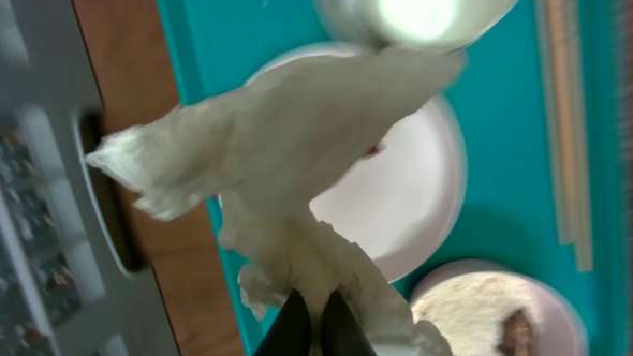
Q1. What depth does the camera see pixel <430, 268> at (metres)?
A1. 0.284 m

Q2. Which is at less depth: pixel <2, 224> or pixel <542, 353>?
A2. pixel <2, 224>

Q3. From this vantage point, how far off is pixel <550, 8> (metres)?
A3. 0.232 m

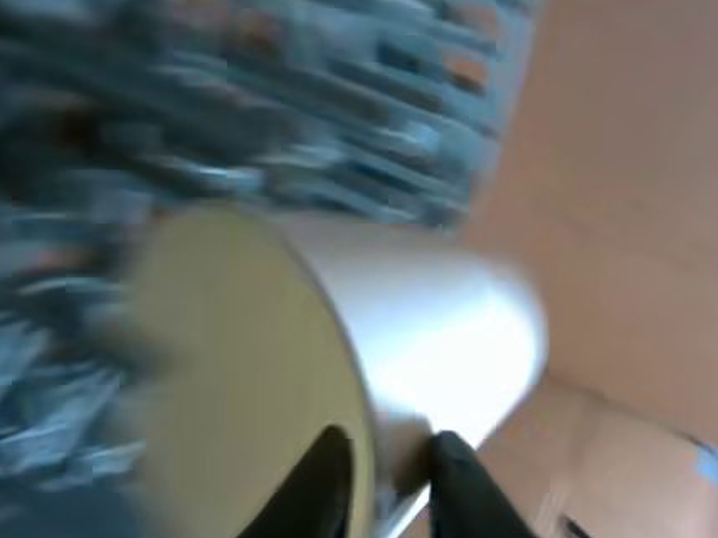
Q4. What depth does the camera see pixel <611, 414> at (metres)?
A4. 1.314 m

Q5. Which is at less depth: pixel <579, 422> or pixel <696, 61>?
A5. pixel <696, 61>

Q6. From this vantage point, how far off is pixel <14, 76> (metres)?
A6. 0.147 m

